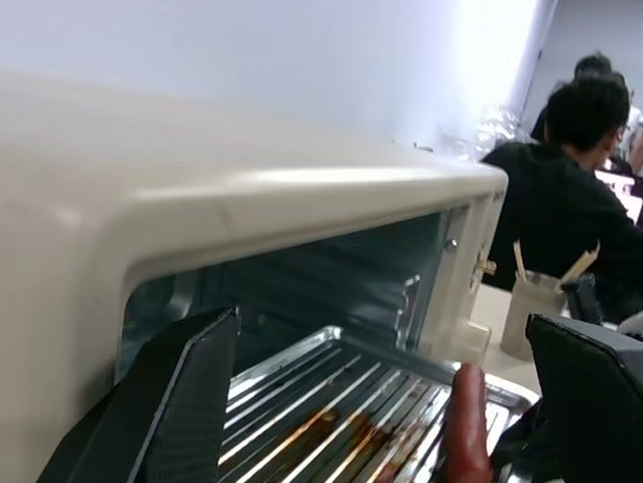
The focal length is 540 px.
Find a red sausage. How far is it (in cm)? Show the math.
Position in the image: (465, 464)
Edge pixels: (444, 432), (486, 432)
Size in the image = 486 - 444 = 42 px
Actual size ~ 2.2 cm
Depth = focal length * actual size / size in the image = 540 * 2.2 / 42 = 28.3 cm
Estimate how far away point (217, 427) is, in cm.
8.9
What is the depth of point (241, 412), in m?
0.282
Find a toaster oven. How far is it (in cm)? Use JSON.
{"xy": [88, 220], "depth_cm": 8.2}
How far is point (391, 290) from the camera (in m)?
0.376
